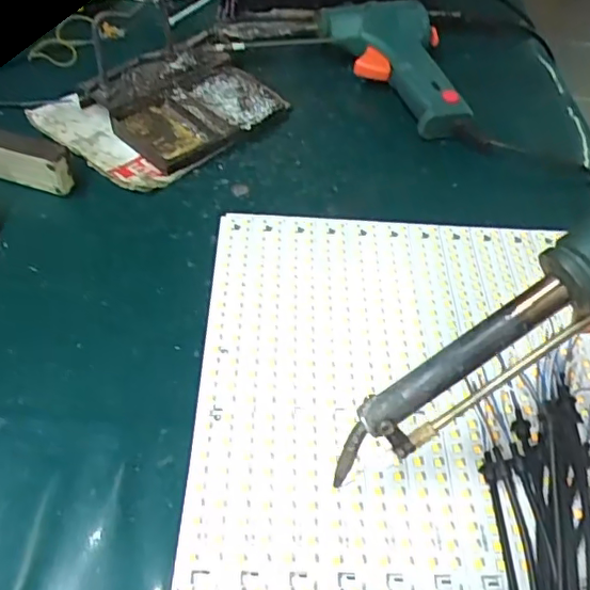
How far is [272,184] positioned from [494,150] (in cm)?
16.1

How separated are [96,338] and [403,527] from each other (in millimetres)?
179

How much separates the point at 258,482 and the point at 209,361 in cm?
6.4

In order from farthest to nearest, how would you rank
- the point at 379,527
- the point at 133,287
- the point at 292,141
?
the point at 292,141
the point at 133,287
the point at 379,527

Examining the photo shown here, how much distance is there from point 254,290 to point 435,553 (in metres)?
0.15

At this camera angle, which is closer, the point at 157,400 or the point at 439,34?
the point at 157,400

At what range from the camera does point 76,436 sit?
27.9 cm

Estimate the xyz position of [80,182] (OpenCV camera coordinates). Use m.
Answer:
(-0.138, -0.072, 0.391)

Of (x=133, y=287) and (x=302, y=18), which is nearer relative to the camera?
(x=133, y=287)

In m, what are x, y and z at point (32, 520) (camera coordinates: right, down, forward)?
(-0.110, 0.094, 0.254)

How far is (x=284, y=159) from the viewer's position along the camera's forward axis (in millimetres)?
421

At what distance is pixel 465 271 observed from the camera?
33.1 cm

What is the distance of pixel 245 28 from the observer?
475mm

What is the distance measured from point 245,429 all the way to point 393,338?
87 millimetres

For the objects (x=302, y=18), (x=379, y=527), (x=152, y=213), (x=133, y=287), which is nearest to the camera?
(x=379, y=527)

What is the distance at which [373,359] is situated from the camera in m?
0.29

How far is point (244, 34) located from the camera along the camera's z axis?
472 mm

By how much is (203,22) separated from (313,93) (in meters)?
0.14

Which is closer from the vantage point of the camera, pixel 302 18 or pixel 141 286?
pixel 141 286

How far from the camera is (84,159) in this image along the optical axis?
402 mm

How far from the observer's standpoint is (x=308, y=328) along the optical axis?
30.2 centimetres

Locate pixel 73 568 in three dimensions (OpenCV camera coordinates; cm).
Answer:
(-8.9, 10.9, 24.3)

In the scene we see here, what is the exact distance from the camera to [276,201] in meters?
0.40
